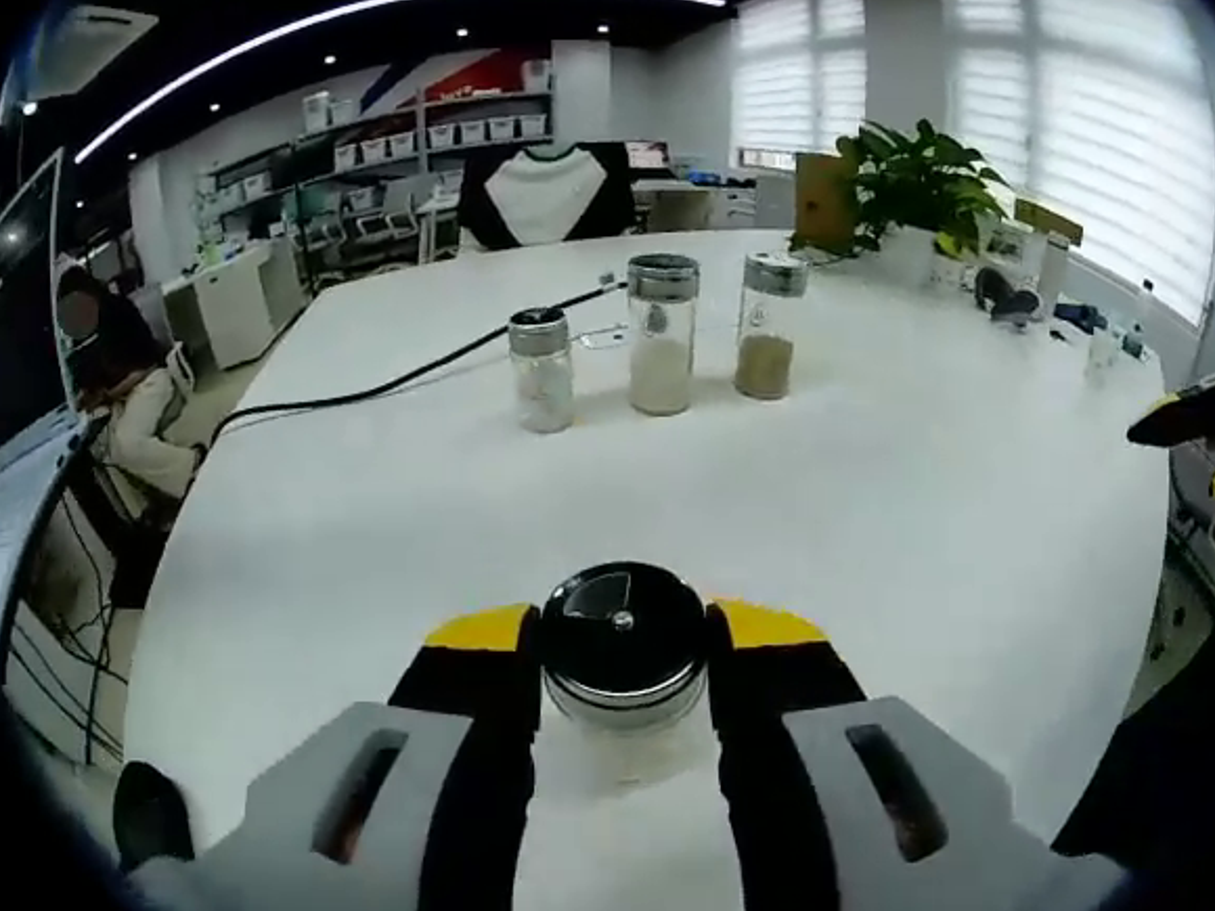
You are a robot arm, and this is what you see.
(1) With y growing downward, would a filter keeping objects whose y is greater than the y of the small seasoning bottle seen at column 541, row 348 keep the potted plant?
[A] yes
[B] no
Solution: B
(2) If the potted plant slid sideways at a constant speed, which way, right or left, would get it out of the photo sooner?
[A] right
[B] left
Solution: A
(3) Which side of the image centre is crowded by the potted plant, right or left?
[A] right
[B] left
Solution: A
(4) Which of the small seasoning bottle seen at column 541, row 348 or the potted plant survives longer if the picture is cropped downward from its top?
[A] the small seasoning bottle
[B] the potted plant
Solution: A
